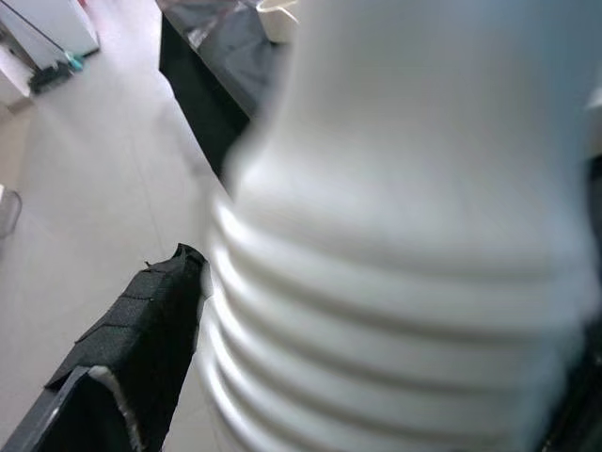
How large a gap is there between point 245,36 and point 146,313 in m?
0.46

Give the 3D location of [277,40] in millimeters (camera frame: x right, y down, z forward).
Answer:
(-30, -203, 417)

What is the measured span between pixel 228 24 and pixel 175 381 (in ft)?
1.70

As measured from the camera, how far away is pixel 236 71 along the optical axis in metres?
0.41

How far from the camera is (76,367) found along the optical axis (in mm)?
59

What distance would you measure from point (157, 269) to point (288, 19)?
0.38 metres

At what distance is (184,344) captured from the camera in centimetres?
8.0

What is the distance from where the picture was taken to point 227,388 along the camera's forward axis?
7.7 centimetres

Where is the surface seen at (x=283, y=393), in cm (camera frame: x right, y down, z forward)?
(-0.4, 3.0, 6.7)

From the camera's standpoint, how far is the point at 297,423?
66 millimetres

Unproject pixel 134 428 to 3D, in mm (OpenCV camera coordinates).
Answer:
(-29, 34, 64)

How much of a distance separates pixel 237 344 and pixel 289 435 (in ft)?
0.06

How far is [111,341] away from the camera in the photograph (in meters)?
0.06

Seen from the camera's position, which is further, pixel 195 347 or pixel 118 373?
pixel 195 347

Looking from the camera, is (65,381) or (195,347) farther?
(195,347)

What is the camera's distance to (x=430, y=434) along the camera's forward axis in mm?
62

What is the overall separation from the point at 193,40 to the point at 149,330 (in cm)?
54.5

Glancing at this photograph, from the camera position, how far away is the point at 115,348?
0.203ft

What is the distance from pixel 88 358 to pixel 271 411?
0.03 m

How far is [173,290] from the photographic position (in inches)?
3.03
